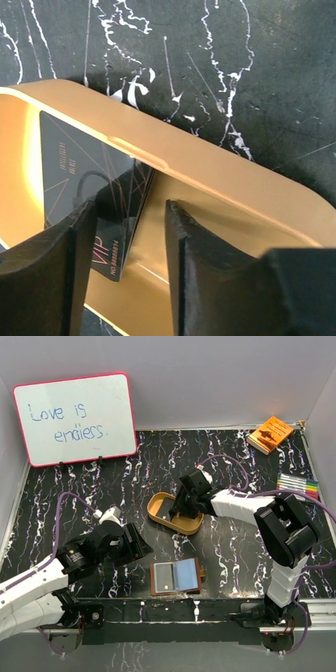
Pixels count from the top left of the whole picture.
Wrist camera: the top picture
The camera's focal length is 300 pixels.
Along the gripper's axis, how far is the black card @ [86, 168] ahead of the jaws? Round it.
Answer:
0.01 meters from the fingertips.
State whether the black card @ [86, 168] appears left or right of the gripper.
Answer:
Left, that's it.
